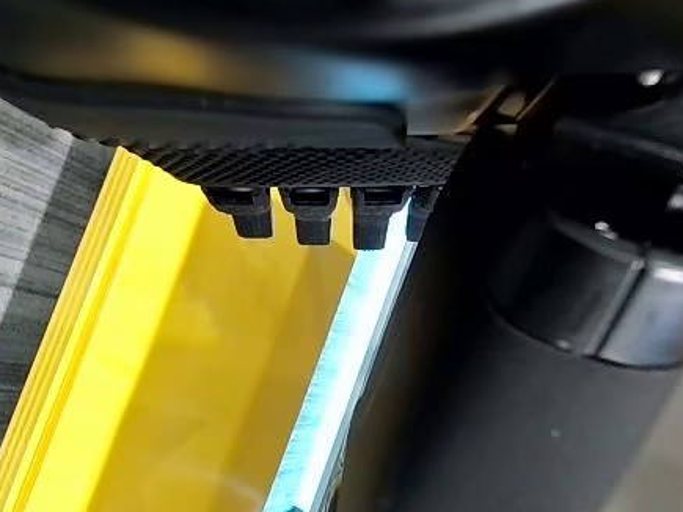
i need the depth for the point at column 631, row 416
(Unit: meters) Close to 0.060 meters.
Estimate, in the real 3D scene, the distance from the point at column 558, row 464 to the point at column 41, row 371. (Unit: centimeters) It comes to 56.7 centimeters.
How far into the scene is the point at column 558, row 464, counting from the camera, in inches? Roughly 2.5 inches from the viewpoint.
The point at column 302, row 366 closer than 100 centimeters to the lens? yes
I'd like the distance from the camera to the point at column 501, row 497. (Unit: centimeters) Close to 6.7 centimeters.
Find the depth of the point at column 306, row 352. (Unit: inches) Looks like 32.9 inches.
